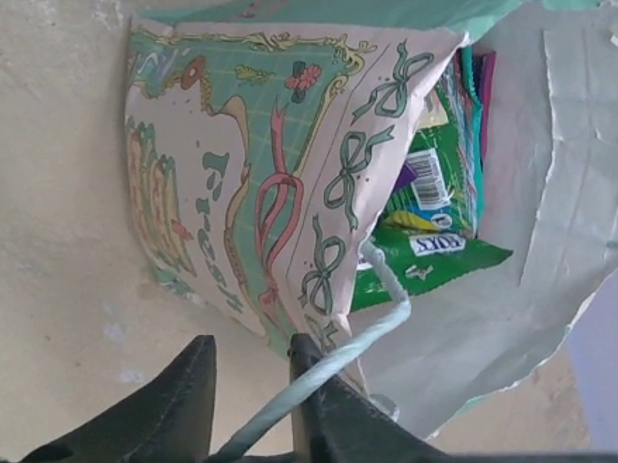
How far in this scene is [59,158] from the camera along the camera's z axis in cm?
33.8

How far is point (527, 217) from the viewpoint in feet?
1.07

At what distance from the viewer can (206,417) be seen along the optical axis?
0.12 m

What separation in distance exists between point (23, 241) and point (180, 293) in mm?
115

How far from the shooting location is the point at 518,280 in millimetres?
330

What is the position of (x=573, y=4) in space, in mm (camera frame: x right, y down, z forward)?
(97, -83, 208)

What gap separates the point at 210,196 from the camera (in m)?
0.23

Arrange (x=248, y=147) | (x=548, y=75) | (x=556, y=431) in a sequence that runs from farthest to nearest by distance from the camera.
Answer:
1. (x=556, y=431)
2. (x=548, y=75)
3. (x=248, y=147)

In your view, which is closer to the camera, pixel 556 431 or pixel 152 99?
pixel 152 99

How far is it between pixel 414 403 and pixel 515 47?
0.19m

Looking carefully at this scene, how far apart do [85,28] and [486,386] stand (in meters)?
0.31

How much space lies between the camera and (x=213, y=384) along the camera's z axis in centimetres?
13.7

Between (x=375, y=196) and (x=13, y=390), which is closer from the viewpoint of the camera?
(x=375, y=196)

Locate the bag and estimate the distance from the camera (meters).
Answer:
(249, 176), 0.215 meters

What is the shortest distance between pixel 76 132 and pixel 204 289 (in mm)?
145

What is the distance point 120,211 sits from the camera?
365 millimetres

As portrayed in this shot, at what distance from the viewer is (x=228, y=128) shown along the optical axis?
23.2cm

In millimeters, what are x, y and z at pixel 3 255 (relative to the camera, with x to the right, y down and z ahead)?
(-187, 15, 324)

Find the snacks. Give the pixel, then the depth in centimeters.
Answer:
[438, 213], 31.1 centimeters
